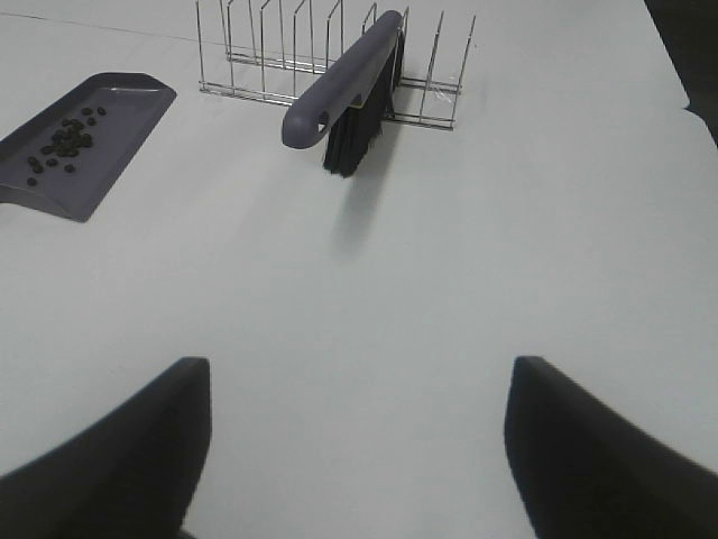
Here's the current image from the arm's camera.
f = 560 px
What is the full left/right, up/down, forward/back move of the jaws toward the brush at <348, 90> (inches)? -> 0.0 inches to the left; 1.2 inches up; 14.4 inches forward
